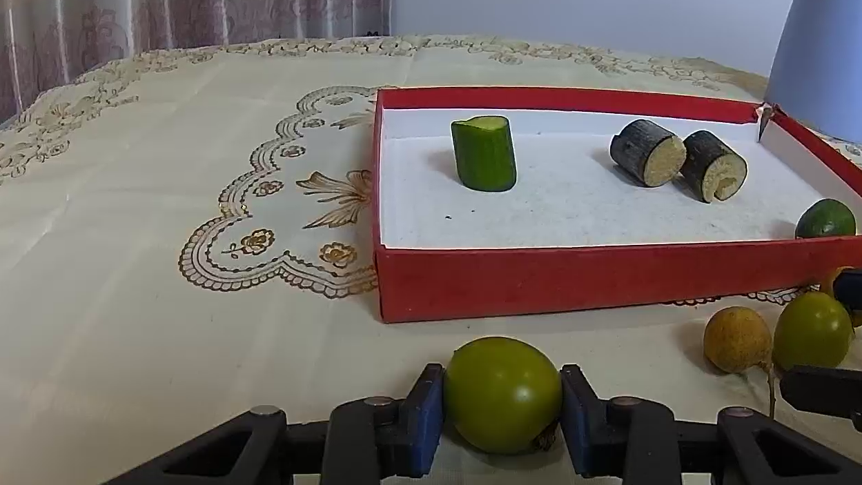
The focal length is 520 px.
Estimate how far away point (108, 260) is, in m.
0.206
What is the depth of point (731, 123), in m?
0.386
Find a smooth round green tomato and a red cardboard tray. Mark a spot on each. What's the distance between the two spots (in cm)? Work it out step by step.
Smooth round green tomato: pixel (504, 397), depth ≈ 13.0 cm
Red cardboard tray: pixel (549, 232), depth ≈ 25.4 cm
Gap in the image plane ≈ 5.2 cm
Depth gap = 25.4 - 13.0 = 12.4 cm
Total distance = √(gap in the image plane² + depth gap²) = √(5.2² + 12.4²) = 13.4 cm
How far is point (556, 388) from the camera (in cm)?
13.5
